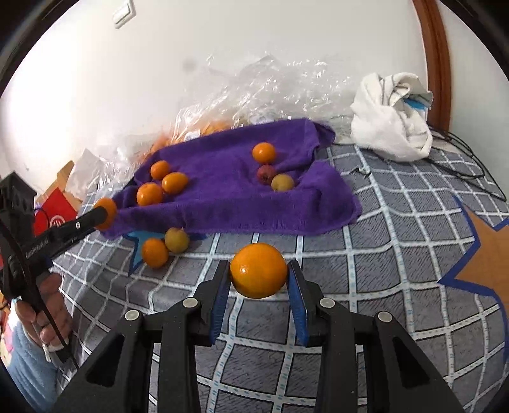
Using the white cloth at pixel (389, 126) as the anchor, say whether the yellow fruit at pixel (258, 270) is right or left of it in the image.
left
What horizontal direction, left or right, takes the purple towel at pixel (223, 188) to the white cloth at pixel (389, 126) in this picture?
right
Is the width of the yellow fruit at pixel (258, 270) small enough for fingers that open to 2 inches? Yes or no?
yes
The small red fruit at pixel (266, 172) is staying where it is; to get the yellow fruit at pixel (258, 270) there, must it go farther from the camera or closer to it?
farther
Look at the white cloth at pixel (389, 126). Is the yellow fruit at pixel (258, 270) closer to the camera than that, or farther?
closer
